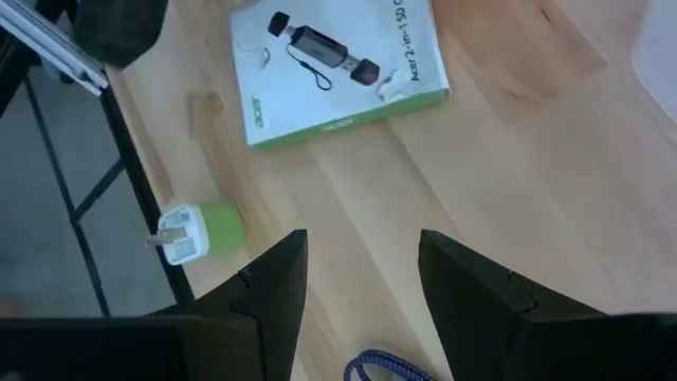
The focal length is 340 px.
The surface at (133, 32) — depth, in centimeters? 12.6
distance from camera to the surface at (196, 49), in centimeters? 24.6
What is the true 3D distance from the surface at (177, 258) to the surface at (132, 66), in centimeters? 18.1
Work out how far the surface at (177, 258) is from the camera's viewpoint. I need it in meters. 0.201
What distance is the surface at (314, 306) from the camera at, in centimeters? 19.9
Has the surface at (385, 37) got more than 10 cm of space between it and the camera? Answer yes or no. yes
